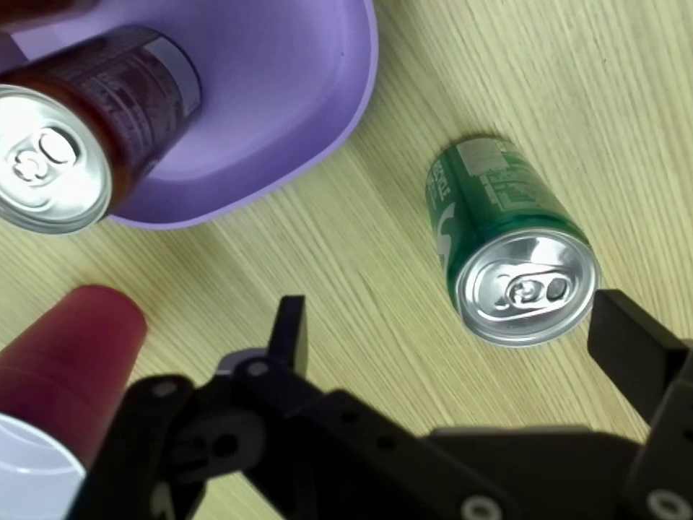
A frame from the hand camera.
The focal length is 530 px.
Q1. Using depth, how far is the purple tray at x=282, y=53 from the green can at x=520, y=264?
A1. 152mm

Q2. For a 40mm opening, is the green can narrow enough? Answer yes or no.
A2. No

